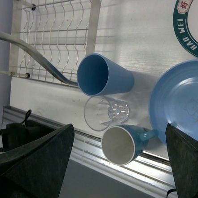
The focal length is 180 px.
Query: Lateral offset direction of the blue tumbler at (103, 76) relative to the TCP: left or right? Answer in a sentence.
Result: To reach the blue tumbler at (103, 76), the hand has to go left.
